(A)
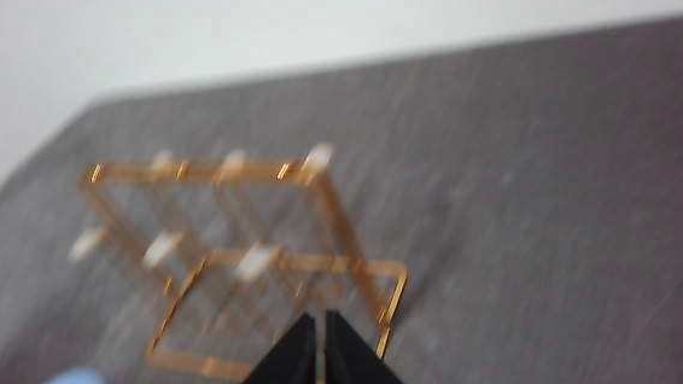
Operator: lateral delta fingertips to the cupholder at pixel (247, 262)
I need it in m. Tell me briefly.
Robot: Should be 0.040 m to the left.
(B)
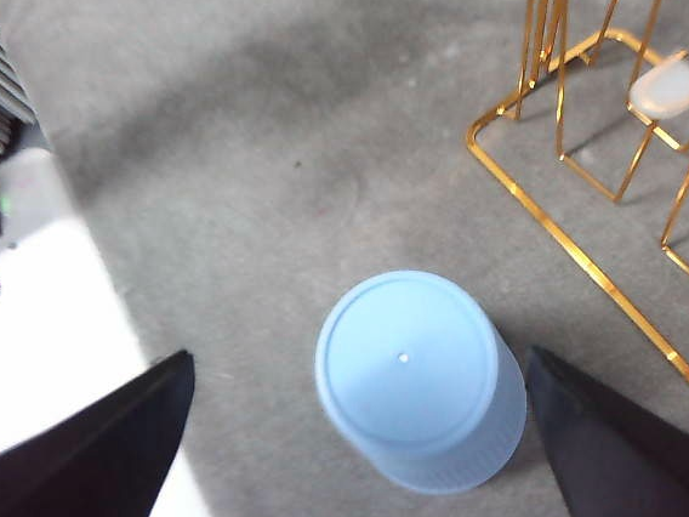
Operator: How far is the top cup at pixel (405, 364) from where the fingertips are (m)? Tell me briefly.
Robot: Close to 0.089 m.
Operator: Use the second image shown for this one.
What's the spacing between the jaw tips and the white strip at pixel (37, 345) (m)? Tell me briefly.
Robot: Close to 0.338 m.
